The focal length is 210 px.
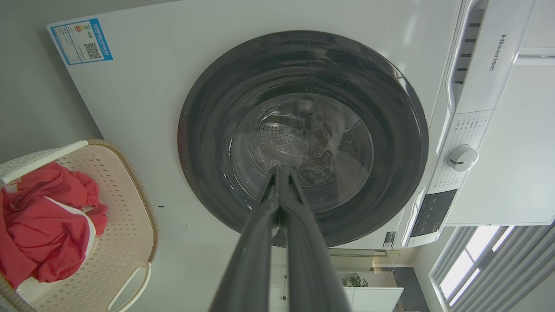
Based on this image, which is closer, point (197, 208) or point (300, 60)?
point (300, 60)

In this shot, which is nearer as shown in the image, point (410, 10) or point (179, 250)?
point (410, 10)

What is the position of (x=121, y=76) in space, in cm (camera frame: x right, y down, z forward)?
(-29.8, -16.8, 38.6)

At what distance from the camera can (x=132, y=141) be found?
45.3cm

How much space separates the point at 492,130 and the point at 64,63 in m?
0.889

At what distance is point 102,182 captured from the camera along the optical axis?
15.84 inches

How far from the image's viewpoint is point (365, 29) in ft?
1.054

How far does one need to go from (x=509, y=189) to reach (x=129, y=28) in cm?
91.6

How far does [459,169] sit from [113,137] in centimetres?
74.9

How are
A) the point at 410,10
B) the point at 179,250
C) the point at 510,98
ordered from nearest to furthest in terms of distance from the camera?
1. the point at 410,10
2. the point at 510,98
3. the point at 179,250

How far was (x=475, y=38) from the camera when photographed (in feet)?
1.071

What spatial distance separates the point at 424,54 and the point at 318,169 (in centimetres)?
28.6

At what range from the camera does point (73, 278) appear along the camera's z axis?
0.407 meters

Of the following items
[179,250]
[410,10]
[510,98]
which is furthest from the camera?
[179,250]

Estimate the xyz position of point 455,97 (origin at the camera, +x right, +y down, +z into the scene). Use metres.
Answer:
(0.330, -0.126, 0.379)

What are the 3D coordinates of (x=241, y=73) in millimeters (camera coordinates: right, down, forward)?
(-62, -153, 351)

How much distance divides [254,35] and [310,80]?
117 mm

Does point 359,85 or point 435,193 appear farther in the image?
point 435,193

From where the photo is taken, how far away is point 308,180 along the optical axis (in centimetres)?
50.5

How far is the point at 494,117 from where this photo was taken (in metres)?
0.421

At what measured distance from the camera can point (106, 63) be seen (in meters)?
0.376

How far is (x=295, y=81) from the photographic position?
0.359 metres

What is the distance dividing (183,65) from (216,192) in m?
0.262
